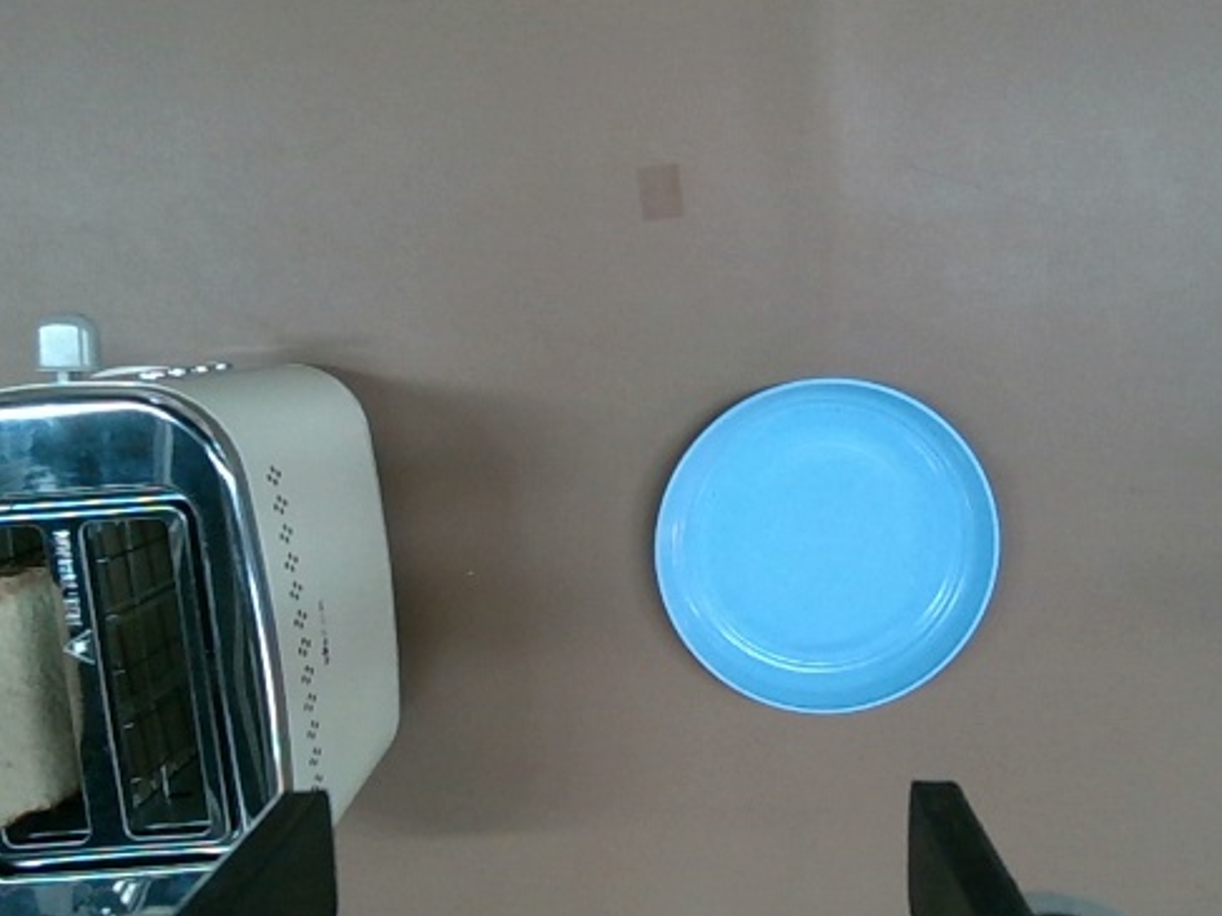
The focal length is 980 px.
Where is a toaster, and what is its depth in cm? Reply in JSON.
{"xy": [194, 503], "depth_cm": 39.2}
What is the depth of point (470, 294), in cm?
56.2
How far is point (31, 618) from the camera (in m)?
0.403
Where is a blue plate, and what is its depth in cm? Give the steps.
Location: (829, 528)
Opposite edges: (656, 545), (997, 545)
Span in pixels = 997 − 656 = 341 px
True span ≈ 19.8 cm
Distance = focal length × true span / span in pixels = 980 × 19.8 / 341 = 56.9 cm
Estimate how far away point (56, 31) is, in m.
0.540
